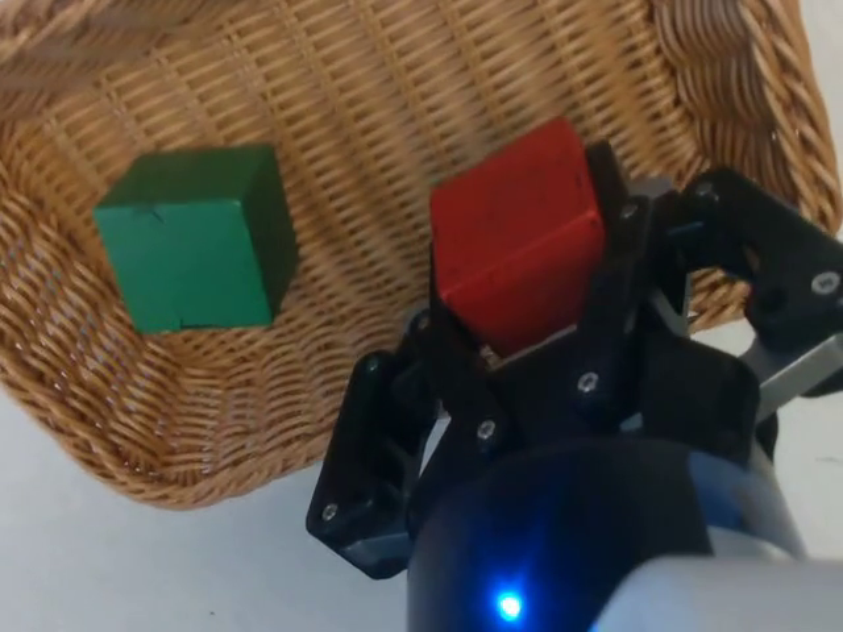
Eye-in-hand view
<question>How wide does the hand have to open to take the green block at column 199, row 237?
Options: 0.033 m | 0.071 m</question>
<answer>0.071 m</answer>
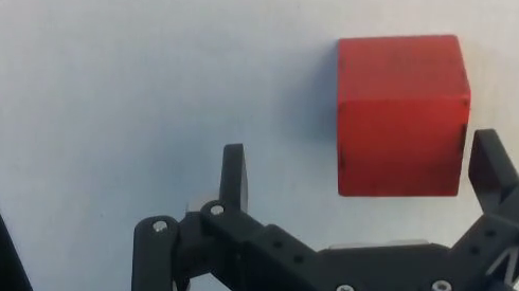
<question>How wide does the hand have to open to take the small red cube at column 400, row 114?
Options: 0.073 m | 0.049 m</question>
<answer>0.049 m</answer>
